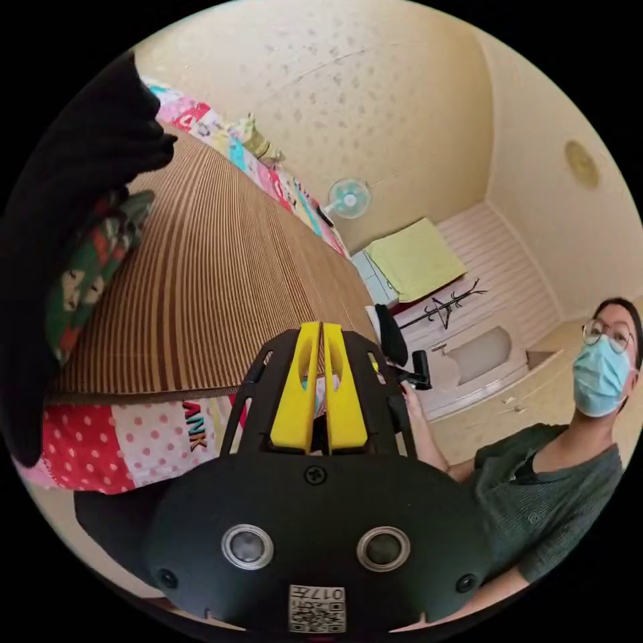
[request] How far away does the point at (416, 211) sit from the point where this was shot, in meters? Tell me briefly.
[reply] Approximately 2.83 m.
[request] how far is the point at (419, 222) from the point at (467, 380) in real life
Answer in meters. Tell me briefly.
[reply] About 2.96 m, straight-line.
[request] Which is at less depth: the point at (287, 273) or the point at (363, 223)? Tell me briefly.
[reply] the point at (287, 273)
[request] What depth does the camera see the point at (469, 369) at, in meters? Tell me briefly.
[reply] Roughly 2.60 m from the viewpoint.
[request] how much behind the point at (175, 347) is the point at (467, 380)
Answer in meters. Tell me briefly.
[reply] 2.32 m more distance.
